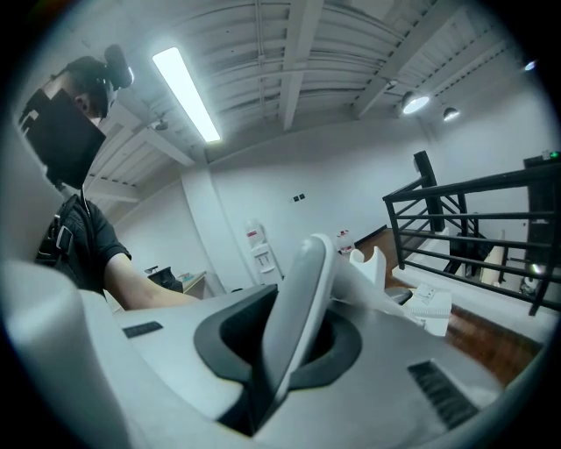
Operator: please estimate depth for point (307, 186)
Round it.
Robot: 8 feet.
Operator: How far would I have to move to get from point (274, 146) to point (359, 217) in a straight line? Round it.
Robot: 7 feet.
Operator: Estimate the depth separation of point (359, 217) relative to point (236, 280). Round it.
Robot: 1 foot.
